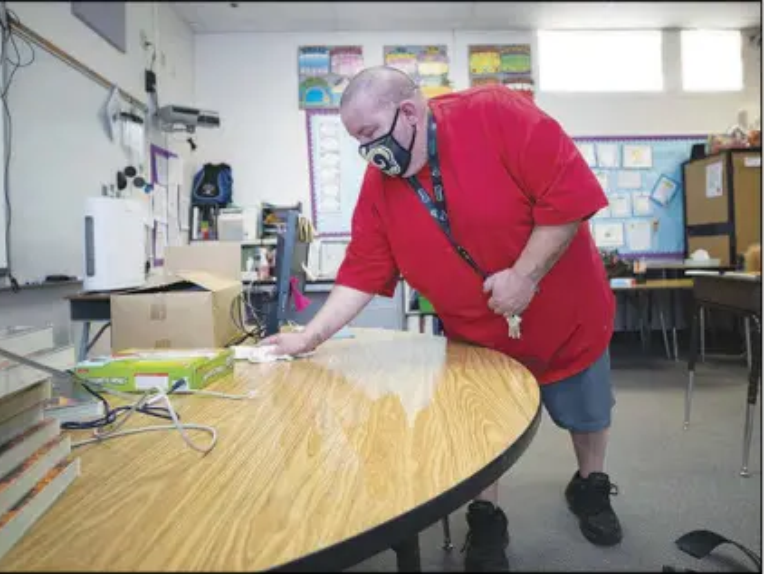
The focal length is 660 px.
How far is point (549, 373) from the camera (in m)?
1.734
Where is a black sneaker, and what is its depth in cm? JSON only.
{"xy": [594, 507], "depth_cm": 196.8}
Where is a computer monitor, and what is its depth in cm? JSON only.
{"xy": [286, 270], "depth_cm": 190.1}
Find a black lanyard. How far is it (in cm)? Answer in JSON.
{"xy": [440, 198], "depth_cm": 152.8}
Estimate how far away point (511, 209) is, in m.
1.531
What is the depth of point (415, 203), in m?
1.562
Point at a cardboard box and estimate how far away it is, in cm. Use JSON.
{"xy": [156, 368], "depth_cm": 125.4}
